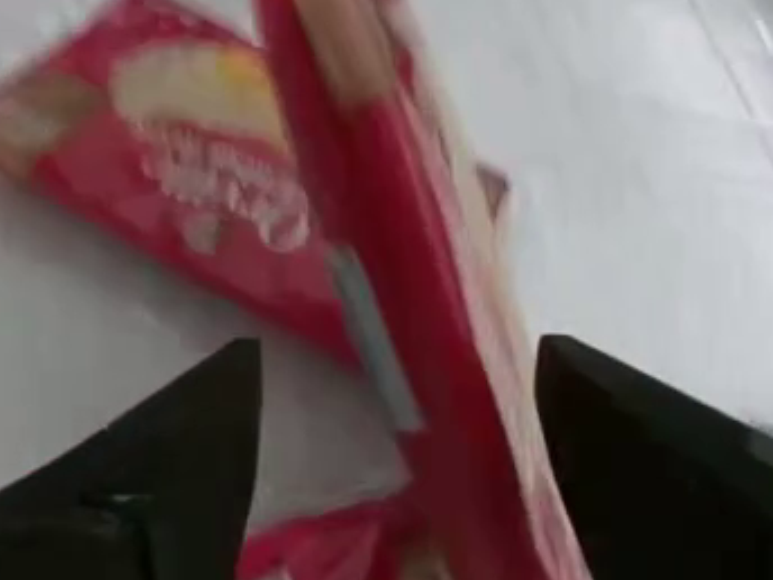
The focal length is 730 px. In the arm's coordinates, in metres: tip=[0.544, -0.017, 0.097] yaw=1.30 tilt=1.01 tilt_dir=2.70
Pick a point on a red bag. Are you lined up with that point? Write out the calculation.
Red bag: pixel (385, 160)
Where the gripper would land if it went straight down: (396, 366)
Gap right in the picture: about -0.011 m
Gap up in the picture: about 0.010 m
Picture right, in the arm's axes = (cos(yaw), sin(yaw)) = (cos(1.30), sin(1.30)) = (0.267, 0.964)
Picture up, in the arm's axes = (-sin(yaw), cos(yaw)) = (-0.964, 0.267)
Move = gap right * picture right + gap up * picture up = -0.011 * (0.267, 0.964) + 0.010 * (-0.964, 0.267) = (-0.013, -0.008) m
Goal = tip + move = (0.544, -0.017) + (-0.013, -0.008) = (0.531, -0.025) m
Length of the move = sqrt((-0.013)^2 + (-0.008)^2) = 0.015 m
Lined up (within 0.02 m)? 0.015 < 0.02, so yes
